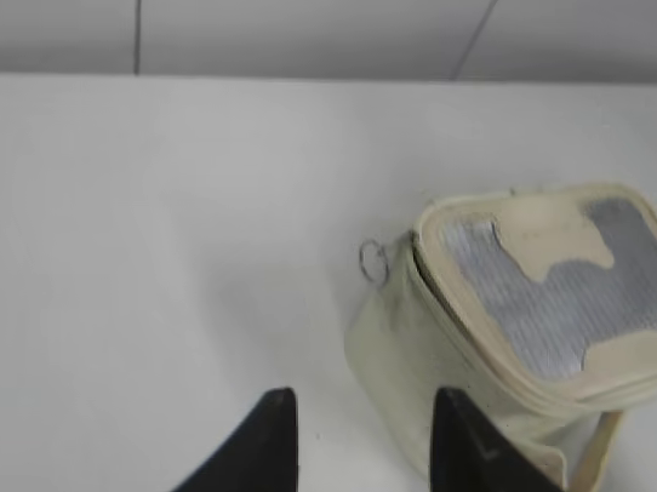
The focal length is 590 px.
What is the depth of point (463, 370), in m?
0.326
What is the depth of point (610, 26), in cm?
74.9
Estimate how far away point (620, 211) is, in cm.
40.0
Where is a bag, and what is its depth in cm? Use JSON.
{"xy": [558, 305], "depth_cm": 33.4}
